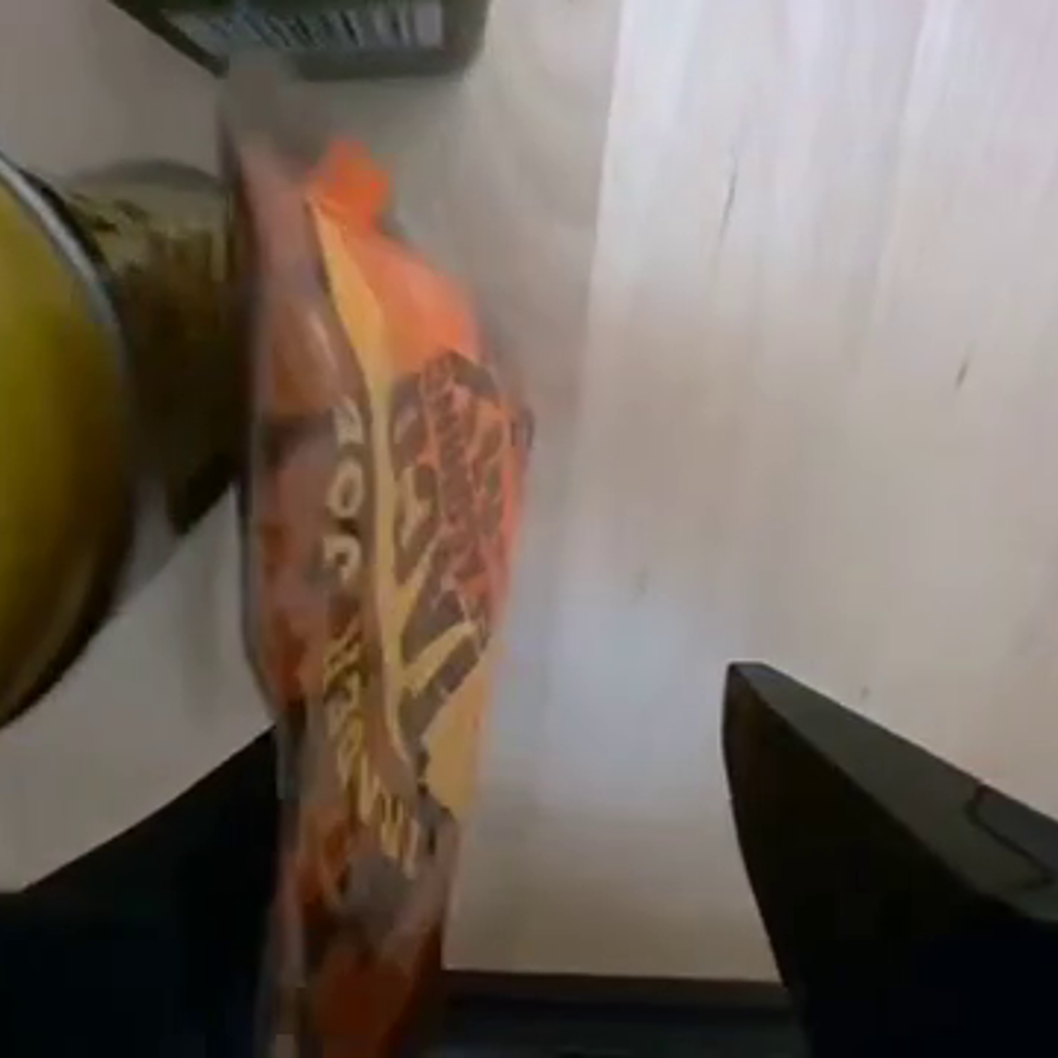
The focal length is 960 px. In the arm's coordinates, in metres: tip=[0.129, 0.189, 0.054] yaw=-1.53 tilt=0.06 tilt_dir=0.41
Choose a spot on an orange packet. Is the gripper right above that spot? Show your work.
Orange packet: pixel (377, 589)
Going straight down, the gripper lands at: (536, 533)
Error right in the image ≈ -0.017 m
Error up in the image ≈ 0.026 m, after correcting for the viewing angle (in raw pixels, the point is below the landing spot)
Image right, in the arm's axes = (cos(yaw), sin(yaw)) = (cos(-1.53), sin(-1.53)) = (0.041, -0.999)
Image up, in the arm's axes = (-sin(yaw), cos(yaw)) = (0.999, 0.041)
Move = error right · image right + error up · image up = -0.017 · (0.041, -0.999) + 0.026 · (0.999, 0.041) = (0.025, 0.018) m
Goal = tip + move = (0.129, 0.189) + (0.025, 0.018) = (0.154, 0.207) m
Length of the move = √(0.025² + 0.018²) = 0.031 m
Lined up (within 0.02 m)? 0.031 ≥ 0.02, so no
